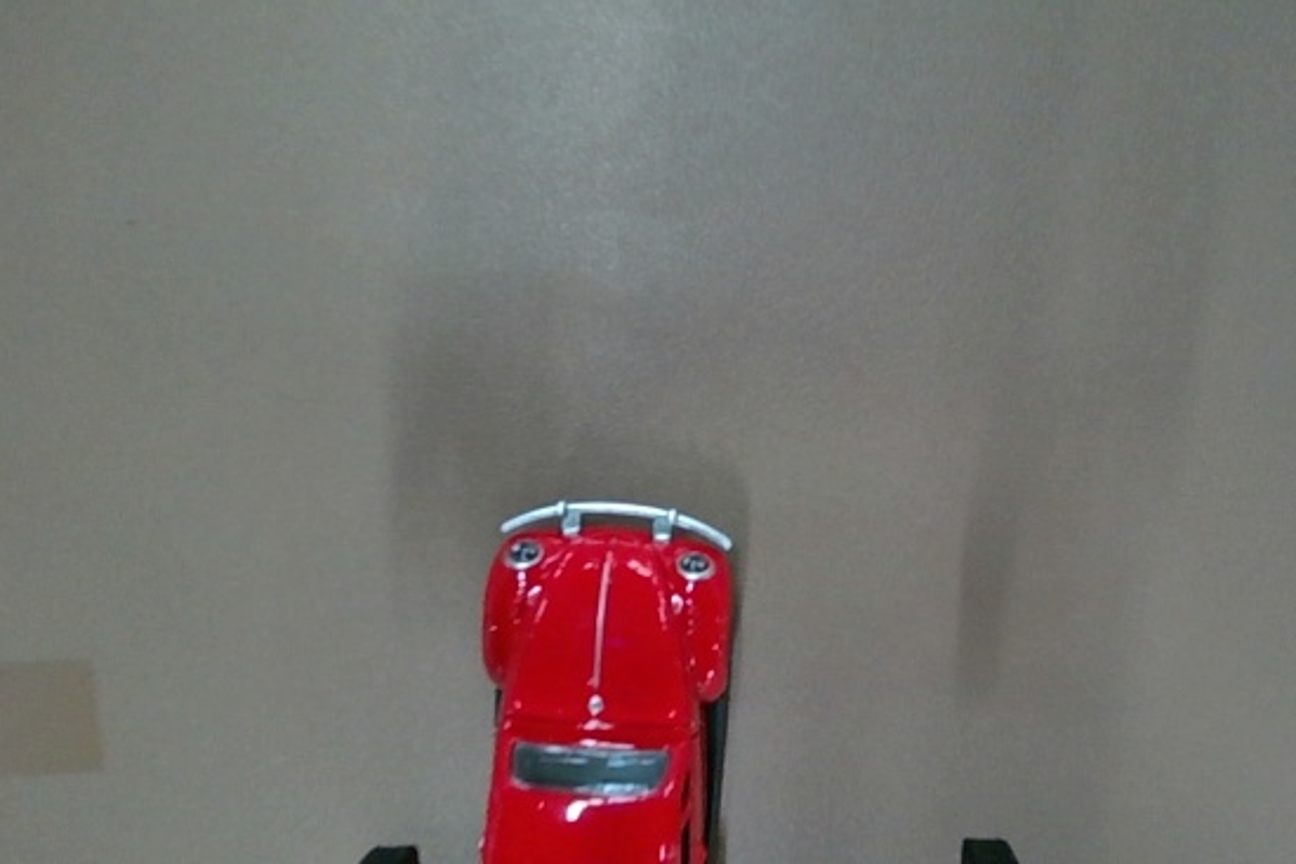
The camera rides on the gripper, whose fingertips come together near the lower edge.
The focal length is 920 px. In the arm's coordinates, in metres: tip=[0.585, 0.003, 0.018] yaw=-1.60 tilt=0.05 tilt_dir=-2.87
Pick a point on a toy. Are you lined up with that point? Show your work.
Toy: pixel (594, 801)
Where the gripper would land: (696, 861)
Gap right in the picture ≈ -0.016 m
Gap up in the picture ≈ 0.017 m
Picture right, in the arm's axes = (cos(yaw), sin(yaw)) = (cos(-1.60), sin(-1.60)) = (-0.029, -1.000)
Picture up, in the arm's axes = (-sin(yaw), cos(yaw)) = (1.000, -0.029)
Move = gap right × picture right + gap up × picture up = -0.016 × (-0.029, -1.000) + 0.017 × (1.000, -0.029) = (0.017, 0.016) m
Target = tip + move = (0.585, 0.003) + (0.017, 0.016) = (0.602, 0.019) m
Distance to move = √(0.017² + 0.016²) = 0.023 m
Lined up (within 0.02 m)? 0.023 ≥ 0.02, so no
